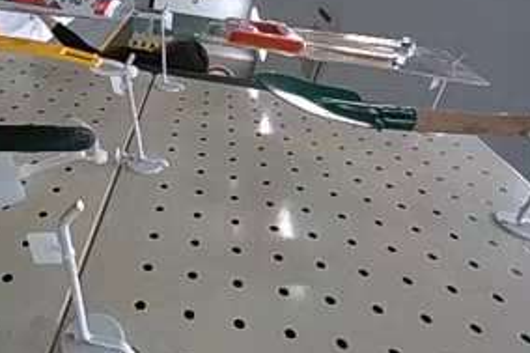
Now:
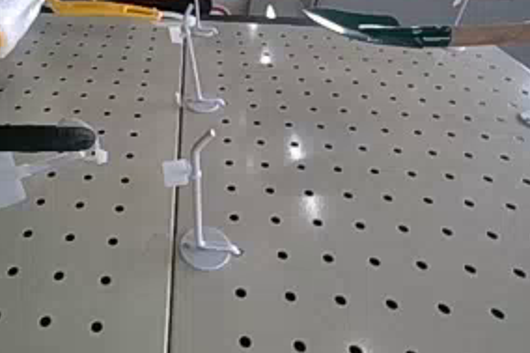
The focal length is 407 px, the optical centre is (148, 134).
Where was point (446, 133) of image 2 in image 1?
[411, 227]
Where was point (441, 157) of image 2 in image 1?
[400, 256]
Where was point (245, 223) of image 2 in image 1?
[151, 314]
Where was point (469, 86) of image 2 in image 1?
[442, 176]
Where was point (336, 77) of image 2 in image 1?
[300, 150]
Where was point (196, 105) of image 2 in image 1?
[137, 164]
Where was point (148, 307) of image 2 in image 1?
out of view
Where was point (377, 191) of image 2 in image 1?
[319, 290]
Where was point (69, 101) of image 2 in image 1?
hidden
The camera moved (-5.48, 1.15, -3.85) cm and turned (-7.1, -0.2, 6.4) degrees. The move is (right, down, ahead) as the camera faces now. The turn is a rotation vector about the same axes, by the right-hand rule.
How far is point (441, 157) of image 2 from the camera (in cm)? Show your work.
Match in image 1: (400, 256)
Lens distortion: small
Without the rotation = (400, 256) rotated by (7.1, 0.2, -6.4) degrees = (405, 175)
Shift in x = 405 - 441 = -36 px
Pixels from centre = 405 - 148 = 257 px
Depth = (focal length * move right - pixels from centre * move ahead) / shift = (407 * (-5.48) - 257 * (-3.85)) / (-36) = (-2230.36 - (-989.45)) / (-36) = -1240.91 / (-36) = 34.5 cm
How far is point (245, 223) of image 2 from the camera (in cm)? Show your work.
Match in image 1: (151, 314)
Lens distortion: small
Without the rotation = (151, 314) rotated by (7.1, 0.2, -6.4) degrees = (169, 255)
Shift in x = 169 - 245 = -76 px
Pixels from centre = 169 - 148 = 21 px
Depth = (focal length * move right - pixels from centre * move ahead) / shift = (407 * (-5.48) - 21 * (-3.85)) / (-76) = (-2230.36 - (-80.85)) / (-76) = -2149.51 / (-76) = 28.3 cm
